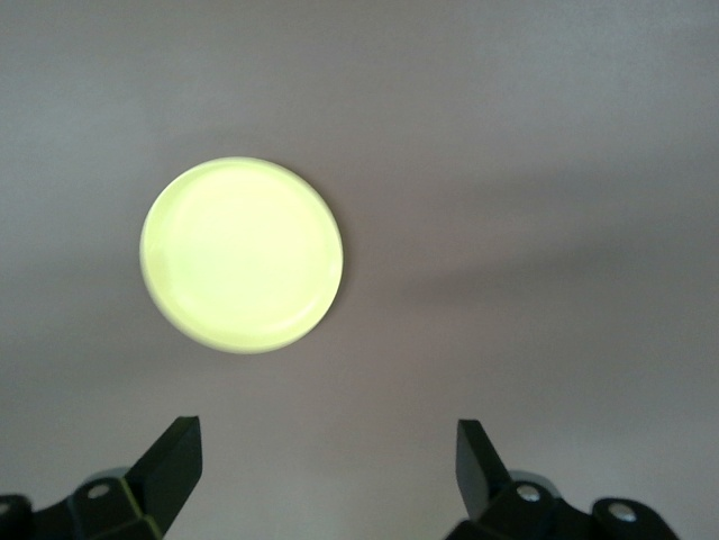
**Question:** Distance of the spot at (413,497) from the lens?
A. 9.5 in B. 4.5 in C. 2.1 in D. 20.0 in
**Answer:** D.

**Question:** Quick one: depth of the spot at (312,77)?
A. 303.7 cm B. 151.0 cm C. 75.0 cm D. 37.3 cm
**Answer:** D.

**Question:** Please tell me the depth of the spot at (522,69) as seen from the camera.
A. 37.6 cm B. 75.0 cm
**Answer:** A.

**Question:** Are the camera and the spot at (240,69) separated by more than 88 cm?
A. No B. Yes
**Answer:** A.

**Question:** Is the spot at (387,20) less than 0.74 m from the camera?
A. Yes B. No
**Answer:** A.

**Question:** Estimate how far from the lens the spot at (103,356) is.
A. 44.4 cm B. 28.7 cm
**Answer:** A.

